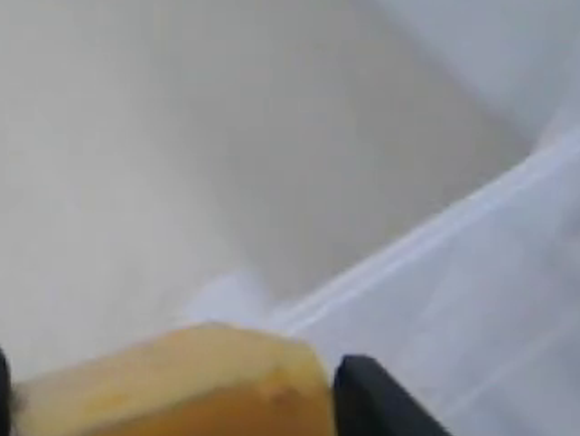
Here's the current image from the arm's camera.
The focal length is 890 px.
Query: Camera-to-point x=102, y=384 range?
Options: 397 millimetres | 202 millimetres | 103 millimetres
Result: 103 millimetres
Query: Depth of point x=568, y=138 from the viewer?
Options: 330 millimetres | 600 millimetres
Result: 330 millimetres
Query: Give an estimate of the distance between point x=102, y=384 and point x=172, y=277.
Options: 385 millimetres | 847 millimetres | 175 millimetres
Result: 385 millimetres
